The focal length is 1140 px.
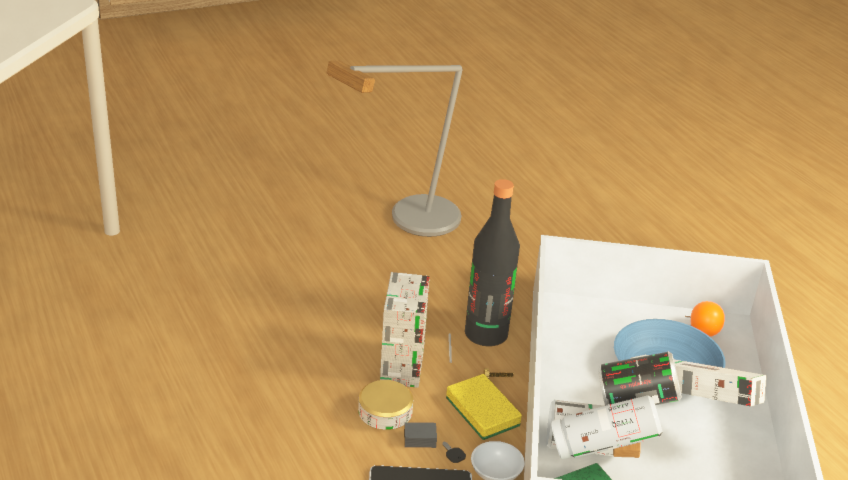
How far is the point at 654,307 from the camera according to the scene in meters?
2.062

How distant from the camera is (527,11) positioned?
10.409ft

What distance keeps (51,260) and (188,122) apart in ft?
1.860

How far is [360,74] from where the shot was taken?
6.242 feet

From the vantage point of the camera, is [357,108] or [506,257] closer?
[506,257]

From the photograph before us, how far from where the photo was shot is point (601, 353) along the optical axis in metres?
1.944

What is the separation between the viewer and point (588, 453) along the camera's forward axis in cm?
163.4

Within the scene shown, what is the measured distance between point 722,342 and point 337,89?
3.781 feet

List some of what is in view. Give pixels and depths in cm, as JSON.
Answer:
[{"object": "can", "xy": [385, 404], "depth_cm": 175.7}, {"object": "bowl", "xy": [497, 461], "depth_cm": 171.4}]

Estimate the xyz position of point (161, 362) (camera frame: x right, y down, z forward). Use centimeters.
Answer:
(-42.8, 20.0, 185.8)

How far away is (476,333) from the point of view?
76.25 inches

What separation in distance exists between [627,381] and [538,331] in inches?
7.32

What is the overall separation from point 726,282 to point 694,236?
0.259m

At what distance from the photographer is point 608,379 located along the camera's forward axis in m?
1.672

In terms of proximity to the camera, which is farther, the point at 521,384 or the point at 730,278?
the point at 730,278

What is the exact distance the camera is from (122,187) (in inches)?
90.14

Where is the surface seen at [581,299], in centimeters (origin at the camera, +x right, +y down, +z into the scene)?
(28.6, 10.8, 206.8)

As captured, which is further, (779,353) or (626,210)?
(626,210)
